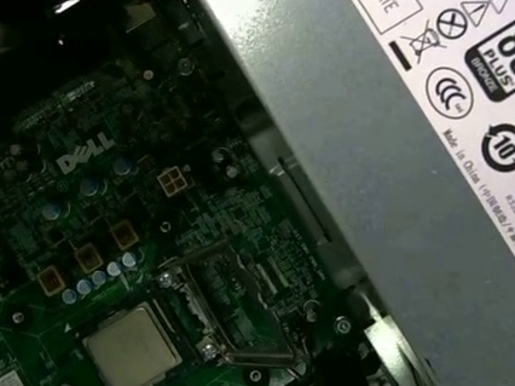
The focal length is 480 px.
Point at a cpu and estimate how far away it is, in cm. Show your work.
Pixel: (132, 350)
Endpoints: (111, 318), (152, 385)
Size in the image = sqrt((152 - 111)**2 + (385 - 318)**2) = 79 px
Real size ~ 3.4 cm
Distance = focal length * real size / size in the image = 480 * 3.4 / 79 = 20.7 cm
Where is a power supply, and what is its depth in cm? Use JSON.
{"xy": [445, 108], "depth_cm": 6.9}
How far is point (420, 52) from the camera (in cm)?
6.9
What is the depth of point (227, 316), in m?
0.208
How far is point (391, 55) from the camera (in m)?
0.069
